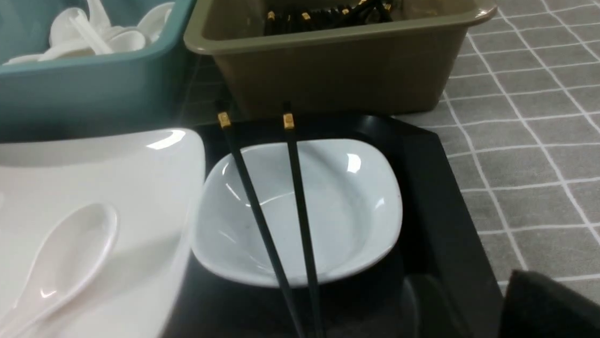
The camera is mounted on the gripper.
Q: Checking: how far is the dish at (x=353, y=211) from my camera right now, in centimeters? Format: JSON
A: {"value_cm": 31.4}
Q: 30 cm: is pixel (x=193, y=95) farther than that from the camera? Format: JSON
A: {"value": true}
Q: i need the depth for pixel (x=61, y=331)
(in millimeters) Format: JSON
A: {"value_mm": 269}
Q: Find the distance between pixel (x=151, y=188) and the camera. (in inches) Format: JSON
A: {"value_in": 13.8}
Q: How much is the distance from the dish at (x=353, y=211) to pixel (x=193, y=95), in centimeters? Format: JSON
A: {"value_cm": 24.0}
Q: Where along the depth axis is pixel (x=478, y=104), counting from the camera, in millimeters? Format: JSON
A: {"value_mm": 411}
